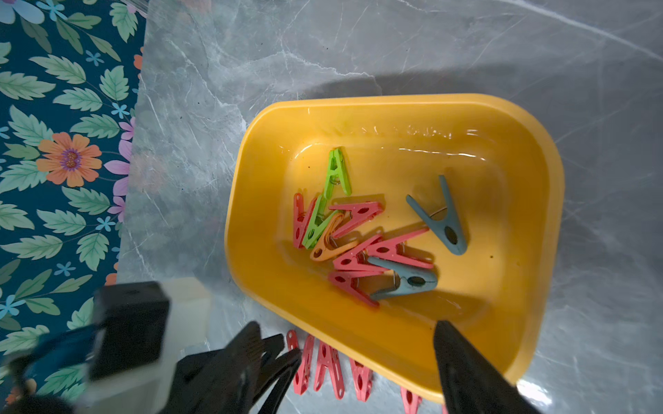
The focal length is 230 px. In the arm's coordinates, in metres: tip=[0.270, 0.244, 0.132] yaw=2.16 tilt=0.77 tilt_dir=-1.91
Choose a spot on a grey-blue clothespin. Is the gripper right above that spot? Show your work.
Grey-blue clothespin: at (447, 229)
Spot straight below the gripper: (407, 286)
Gap right in the picture ≈ 0.031 m
Gap up in the picture ≈ 0.042 m
Picture right, in the arm's axes = (cos(yaw), sin(yaw)) = (cos(2.16), sin(2.16)) = (-0.556, 0.831)
Picture up, in the arm's axes = (-sin(yaw), cos(yaw)) = (-0.831, -0.556)
Move = gap right × picture right + gap up × picture up = 0.031 × (-0.556, 0.831) + 0.042 × (-0.831, -0.556) = (-0.052, 0.002) m
New position = tip + move = (0.270, 0.244) + (-0.052, 0.002) = (0.218, 0.246) m
Distance to move = √((-0.052)² + 0.002²) = 0.052 m
Lined up (within 0.02 m)? 0.052 ≥ 0.02, so no
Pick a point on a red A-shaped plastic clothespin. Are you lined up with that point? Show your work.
Red A-shaped plastic clothespin: at (362, 210)
Spot straight below the gripper: (407, 286)
Gap right in the picture ≈ -0.039 m
Gap up in the picture ≈ 0.059 m
Picture right, in the arm's axes = (cos(yaw), sin(yaw)) = (cos(2.16), sin(2.16)) = (-0.556, 0.831)
Picture up, in the arm's axes = (-sin(yaw), cos(yaw)) = (-0.831, -0.556)
Move = gap right × picture right + gap up × picture up = -0.039 × (-0.556, 0.831) + 0.059 × (-0.831, -0.556) = (-0.027, -0.065) m
New position = tip + move = (0.270, 0.244) + (-0.027, -0.065) = (0.243, 0.179) m
Distance to move = √((-0.027)² + (-0.065)²) = 0.070 m
Lined up (within 0.02 m)? 0.070 ≥ 0.02, so no
